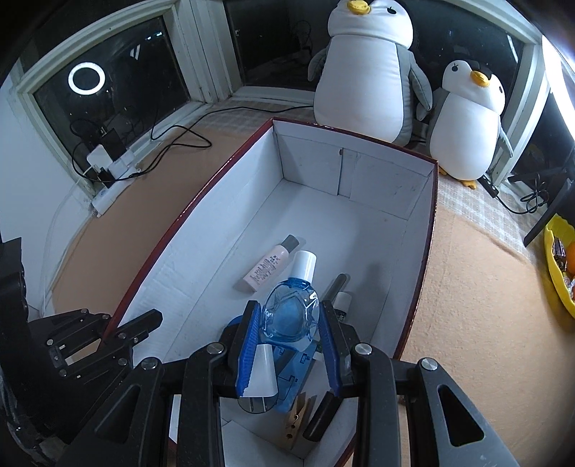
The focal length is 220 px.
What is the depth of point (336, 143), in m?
0.217
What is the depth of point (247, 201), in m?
0.252
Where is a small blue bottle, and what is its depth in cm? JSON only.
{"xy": [290, 315], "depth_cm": 11.4}
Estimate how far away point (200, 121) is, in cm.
45.4
